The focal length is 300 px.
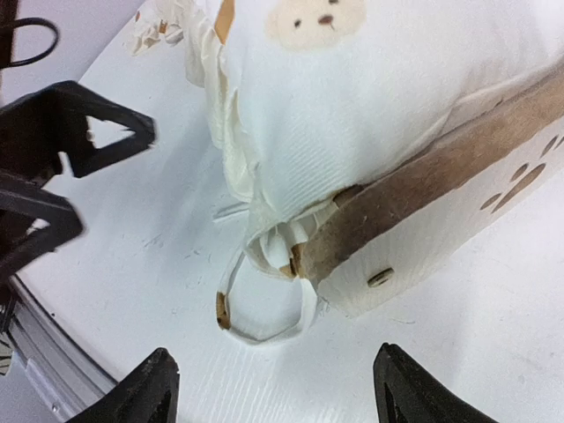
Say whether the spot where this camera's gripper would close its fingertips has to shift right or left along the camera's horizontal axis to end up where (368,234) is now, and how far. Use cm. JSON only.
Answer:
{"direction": "right", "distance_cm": 2.2}

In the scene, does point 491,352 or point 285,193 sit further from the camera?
point 491,352

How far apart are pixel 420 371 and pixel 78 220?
0.124 meters

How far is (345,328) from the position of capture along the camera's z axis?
0.645 feet

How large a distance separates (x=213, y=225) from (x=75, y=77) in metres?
0.616

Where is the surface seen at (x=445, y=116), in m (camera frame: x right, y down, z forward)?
(0.058, -0.033, 0.089)

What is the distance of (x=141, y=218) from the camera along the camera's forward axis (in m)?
0.300

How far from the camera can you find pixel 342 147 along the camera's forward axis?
8.9cm

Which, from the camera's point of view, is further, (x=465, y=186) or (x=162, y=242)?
(x=162, y=242)

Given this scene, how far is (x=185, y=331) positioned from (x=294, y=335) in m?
0.094

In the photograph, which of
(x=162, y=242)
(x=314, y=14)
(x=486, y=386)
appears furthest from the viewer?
(x=162, y=242)

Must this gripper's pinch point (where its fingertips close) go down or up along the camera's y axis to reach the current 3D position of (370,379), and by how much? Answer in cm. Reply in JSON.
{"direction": "down", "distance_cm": 6.2}

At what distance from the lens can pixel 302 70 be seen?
0.091 metres

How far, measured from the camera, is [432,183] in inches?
2.69

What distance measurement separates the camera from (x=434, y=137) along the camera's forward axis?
0.094 m

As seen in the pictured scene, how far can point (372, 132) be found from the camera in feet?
0.288

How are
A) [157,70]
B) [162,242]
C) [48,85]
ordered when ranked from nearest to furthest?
1. [162,242]
2. [157,70]
3. [48,85]

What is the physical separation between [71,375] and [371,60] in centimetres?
36.7

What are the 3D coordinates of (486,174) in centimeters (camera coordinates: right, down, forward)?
(6.1, -1.1, 7.2)

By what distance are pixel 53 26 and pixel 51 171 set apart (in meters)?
0.598

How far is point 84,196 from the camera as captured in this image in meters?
0.356

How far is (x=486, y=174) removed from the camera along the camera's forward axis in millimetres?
72

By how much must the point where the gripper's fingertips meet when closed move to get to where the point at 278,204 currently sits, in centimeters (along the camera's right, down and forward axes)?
(0.0, -5.4, 1.6)

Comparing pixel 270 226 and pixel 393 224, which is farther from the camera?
pixel 270 226

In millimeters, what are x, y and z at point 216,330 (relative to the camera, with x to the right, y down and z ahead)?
(-48, 94, 226)

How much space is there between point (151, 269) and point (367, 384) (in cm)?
21.4

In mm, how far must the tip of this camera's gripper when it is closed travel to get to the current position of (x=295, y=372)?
119
